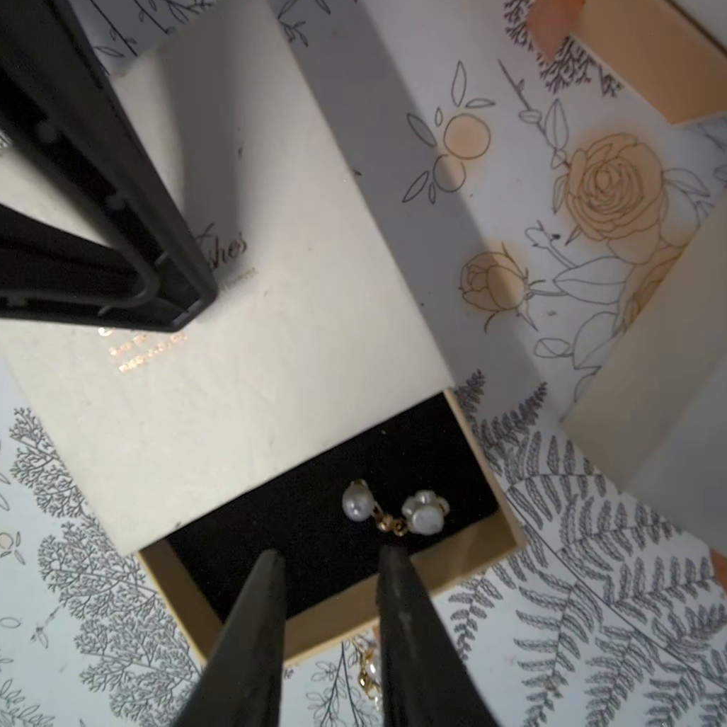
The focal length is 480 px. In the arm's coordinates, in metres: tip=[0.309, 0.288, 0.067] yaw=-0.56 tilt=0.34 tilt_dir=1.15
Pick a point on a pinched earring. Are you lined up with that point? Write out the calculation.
Pinched earring: at (426, 507)
Spot straight below the gripper: (335, 488)
Gap right in the picture ~ 0.024 m
Gap up in the picture ~ -0.002 m
Picture right, in the arm's axes = (cos(yaw), sin(yaw)) = (cos(-0.56), sin(-0.56)) = (0.847, -0.531)
Picture up, in the arm's axes = (-sin(yaw), cos(yaw)) = (0.531, 0.847)
Move = gap right * picture right + gap up * picture up = 0.024 * (0.847, -0.531) + (-0.002) * (0.531, 0.847) = (0.019, -0.014) m
Target = tip + move = (0.309, 0.288) + (0.019, -0.014) = (0.328, 0.274) m
Length of the move = sqrt(0.019**2 + (-0.014)**2) = 0.024 m
Lined up (within 0.02 m)? 0.024 >= 0.02, so no
